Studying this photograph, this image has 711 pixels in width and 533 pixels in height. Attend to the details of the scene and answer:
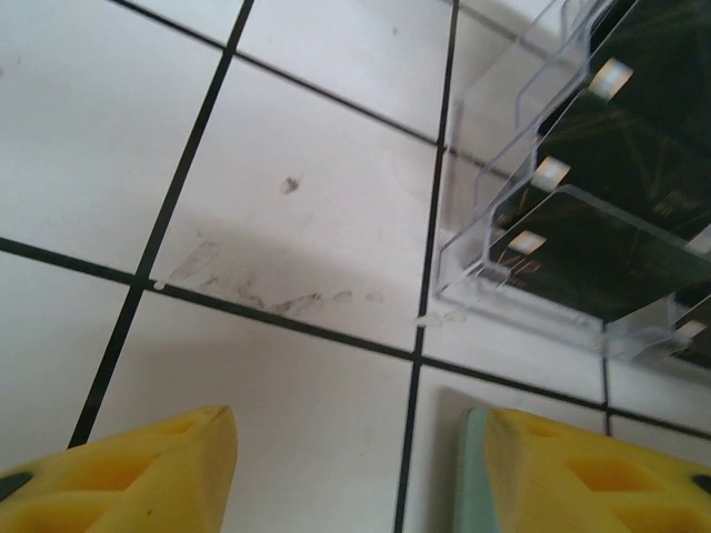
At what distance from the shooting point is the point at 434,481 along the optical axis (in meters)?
0.153

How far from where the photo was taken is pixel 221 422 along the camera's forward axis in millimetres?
85

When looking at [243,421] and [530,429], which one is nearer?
[530,429]

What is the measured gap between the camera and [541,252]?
171mm

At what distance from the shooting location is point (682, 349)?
0.666 ft

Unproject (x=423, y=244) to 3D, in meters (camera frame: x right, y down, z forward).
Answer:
(0.029, -0.010, 0.183)

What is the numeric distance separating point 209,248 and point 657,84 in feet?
0.528

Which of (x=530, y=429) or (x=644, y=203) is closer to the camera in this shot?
(x=530, y=429)

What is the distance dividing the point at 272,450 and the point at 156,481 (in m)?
0.078

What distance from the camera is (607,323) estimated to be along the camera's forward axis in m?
0.212

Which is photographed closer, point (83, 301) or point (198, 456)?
point (198, 456)

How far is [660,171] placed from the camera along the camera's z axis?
15.5 cm

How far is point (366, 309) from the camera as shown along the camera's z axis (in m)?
0.163

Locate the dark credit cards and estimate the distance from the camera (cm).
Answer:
(622,222), 15.5 cm

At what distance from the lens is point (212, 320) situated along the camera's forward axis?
0.459 feet

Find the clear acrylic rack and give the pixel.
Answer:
(489, 255)

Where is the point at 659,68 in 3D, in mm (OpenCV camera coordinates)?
(101, -66, 144)

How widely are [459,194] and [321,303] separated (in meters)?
0.087

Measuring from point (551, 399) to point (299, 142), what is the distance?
0.149m
